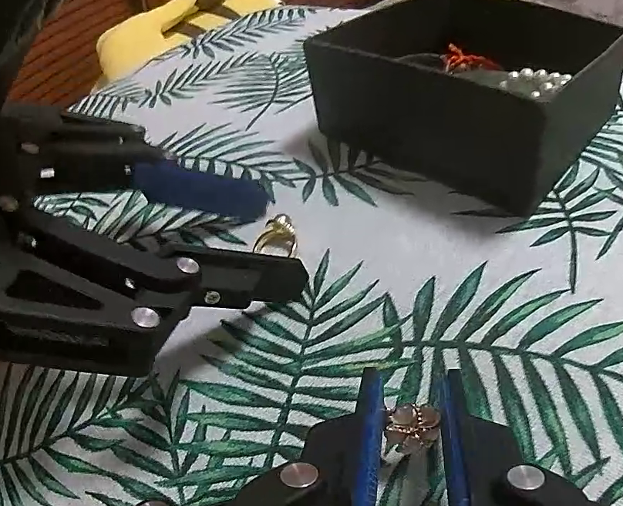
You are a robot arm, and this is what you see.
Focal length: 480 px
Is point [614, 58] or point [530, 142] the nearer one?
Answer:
point [530, 142]
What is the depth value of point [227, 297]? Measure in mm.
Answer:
153
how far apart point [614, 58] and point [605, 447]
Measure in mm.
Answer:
187
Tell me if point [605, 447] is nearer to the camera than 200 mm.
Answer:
Yes.
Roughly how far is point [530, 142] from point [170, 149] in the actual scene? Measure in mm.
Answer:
210
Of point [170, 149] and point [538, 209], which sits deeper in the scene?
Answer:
point [170, 149]
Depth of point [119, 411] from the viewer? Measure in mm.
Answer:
158
